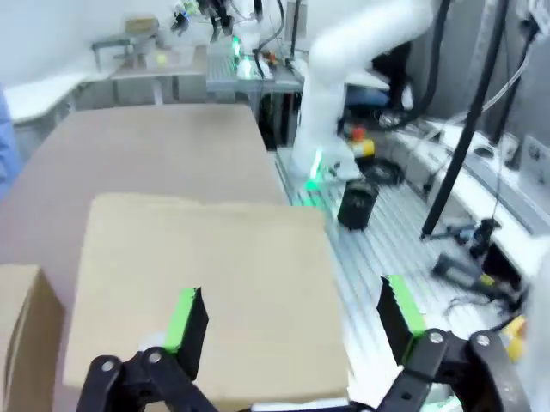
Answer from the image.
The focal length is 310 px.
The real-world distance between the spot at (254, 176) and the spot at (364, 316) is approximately 0.34 m.
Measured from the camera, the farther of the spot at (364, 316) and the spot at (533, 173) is the spot at (533, 173).
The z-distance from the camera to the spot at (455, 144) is 1.02 m.
